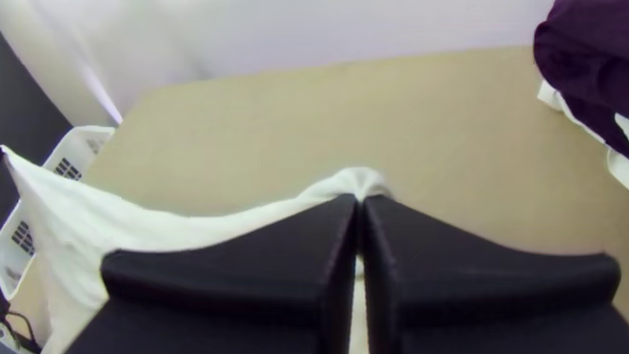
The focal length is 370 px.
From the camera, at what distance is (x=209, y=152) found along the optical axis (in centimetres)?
57.5

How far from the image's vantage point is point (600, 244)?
237 mm

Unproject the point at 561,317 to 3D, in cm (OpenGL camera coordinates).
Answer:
(3.1, -2.1, -3.8)

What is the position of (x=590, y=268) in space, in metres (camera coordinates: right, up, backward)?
(0.034, -0.014, -0.037)

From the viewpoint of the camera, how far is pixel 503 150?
0.339 metres

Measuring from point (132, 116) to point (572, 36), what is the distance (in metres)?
0.904

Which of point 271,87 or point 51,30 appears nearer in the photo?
point 271,87

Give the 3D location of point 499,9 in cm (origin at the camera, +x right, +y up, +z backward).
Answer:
(27.5, 24.4, -46.0)

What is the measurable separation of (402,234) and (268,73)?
2.045 feet

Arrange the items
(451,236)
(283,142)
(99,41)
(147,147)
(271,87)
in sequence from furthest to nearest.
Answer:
(99,41) > (147,147) > (271,87) > (283,142) > (451,236)

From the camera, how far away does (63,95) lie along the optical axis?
4.386 ft

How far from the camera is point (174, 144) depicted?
2.109ft

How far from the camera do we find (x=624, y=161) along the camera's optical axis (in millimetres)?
247

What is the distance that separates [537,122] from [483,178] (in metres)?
0.091

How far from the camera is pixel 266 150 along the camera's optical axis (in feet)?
1.686

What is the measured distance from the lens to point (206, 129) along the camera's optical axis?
62.5cm

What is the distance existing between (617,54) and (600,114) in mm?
74

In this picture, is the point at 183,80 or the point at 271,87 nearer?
the point at 271,87

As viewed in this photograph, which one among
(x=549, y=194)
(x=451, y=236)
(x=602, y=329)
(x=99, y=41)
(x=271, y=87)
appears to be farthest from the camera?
(x=99, y=41)

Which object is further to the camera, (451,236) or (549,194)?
(549,194)

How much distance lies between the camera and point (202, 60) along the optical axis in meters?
0.831

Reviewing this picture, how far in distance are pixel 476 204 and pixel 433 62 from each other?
0.234m

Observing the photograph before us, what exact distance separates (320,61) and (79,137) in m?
0.891
